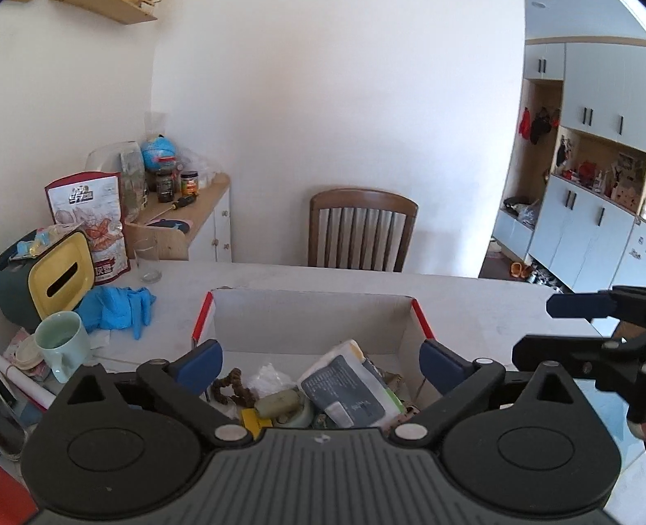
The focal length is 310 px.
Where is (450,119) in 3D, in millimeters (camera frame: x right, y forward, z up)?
(549, 1148, 622)

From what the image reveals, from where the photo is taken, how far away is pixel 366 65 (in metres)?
1.021

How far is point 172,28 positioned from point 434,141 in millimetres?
1199

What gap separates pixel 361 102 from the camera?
3.590 feet

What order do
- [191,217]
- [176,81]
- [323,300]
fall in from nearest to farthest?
[323,300] → [191,217] → [176,81]

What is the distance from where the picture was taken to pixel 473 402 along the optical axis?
0.069 meters

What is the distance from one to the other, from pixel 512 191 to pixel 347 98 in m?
2.600

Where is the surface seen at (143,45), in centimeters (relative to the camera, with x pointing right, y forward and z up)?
(-66.2, 77.7, 80.8)

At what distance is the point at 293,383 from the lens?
0.355m

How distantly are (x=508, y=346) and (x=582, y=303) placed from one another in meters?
0.400

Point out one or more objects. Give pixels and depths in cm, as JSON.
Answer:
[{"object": "pale table", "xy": [468, 299], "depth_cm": 62.2}]

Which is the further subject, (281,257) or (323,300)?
(281,257)

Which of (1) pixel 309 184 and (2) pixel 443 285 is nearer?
(2) pixel 443 285

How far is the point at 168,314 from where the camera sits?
487 millimetres

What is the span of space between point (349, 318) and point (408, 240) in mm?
935

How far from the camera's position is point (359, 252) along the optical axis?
1.333 meters

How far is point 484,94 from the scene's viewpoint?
109.3 cm

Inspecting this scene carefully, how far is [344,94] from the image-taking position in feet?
3.521
